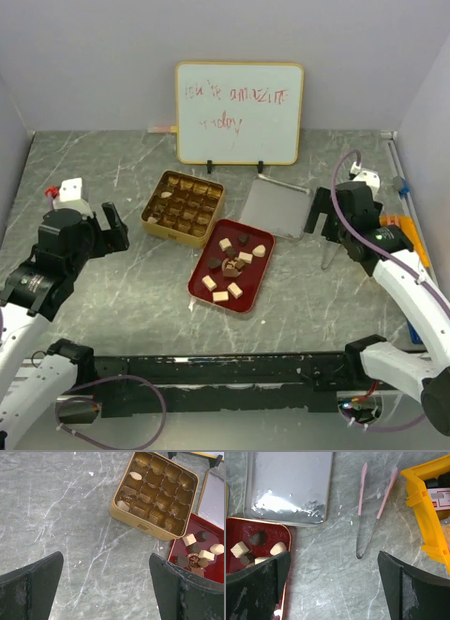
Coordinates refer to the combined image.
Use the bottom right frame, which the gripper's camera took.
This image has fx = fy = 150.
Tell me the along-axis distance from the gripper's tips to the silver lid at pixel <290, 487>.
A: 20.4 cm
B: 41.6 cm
A: 20.4 cm
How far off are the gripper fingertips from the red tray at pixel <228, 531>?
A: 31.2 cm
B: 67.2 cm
A: 31.2 cm
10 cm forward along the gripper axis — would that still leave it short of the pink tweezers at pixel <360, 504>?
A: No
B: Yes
B: Yes
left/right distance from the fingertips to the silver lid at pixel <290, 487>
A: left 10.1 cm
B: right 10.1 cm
A: left 10.1 cm
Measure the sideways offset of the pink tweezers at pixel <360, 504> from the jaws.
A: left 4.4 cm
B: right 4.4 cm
B: right 4.4 cm
